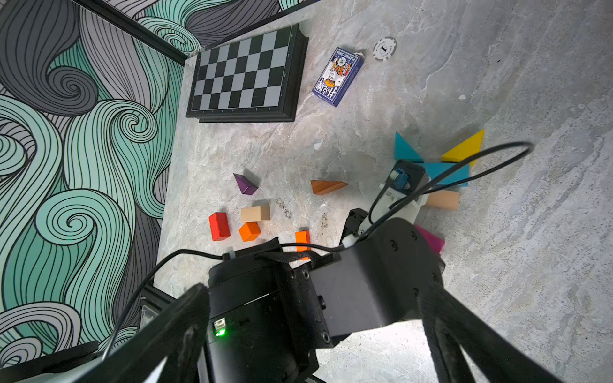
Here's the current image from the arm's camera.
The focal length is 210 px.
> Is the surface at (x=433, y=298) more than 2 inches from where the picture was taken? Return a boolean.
true
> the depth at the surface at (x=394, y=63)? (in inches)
14.8 inches
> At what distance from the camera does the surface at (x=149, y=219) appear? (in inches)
28.9 inches
